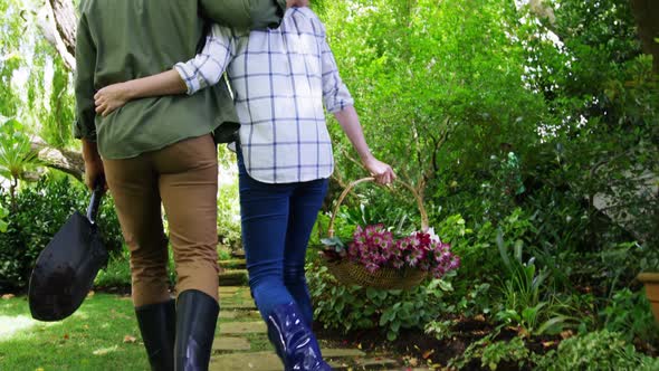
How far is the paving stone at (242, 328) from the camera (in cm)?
435.5
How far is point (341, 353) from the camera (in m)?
3.711
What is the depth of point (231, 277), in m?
7.973
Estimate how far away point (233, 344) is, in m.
3.787
